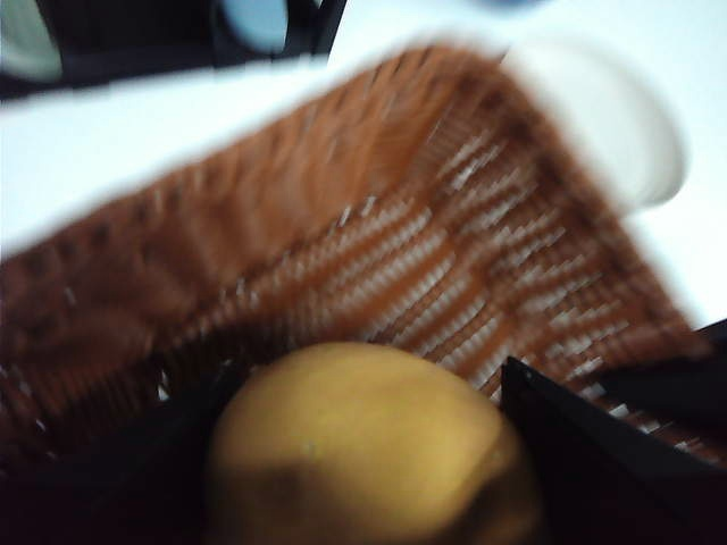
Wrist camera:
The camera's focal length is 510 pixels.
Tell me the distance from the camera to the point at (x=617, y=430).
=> around 100 millimeters
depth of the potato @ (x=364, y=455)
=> around 105 millimeters
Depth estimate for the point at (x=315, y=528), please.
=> around 100 millimeters
